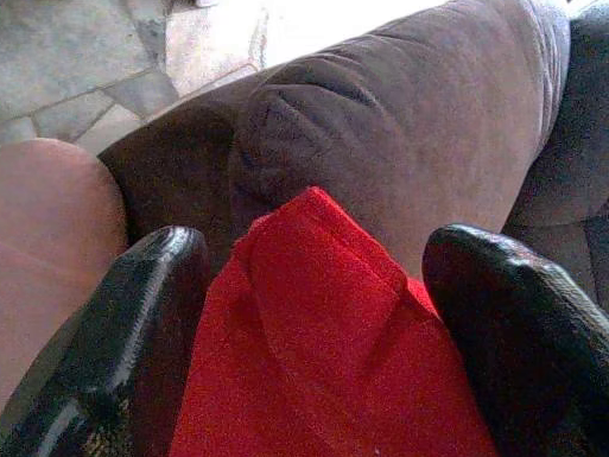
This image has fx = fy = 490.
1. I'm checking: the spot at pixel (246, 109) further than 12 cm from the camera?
Yes
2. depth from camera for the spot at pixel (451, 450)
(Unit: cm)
8.2 cm
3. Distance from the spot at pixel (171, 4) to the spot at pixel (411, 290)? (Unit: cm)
81.7 cm
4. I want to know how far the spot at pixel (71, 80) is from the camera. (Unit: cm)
66.8 cm
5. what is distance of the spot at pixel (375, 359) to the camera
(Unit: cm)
9.2 cm
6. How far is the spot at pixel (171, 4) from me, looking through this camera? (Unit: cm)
77.9 cm
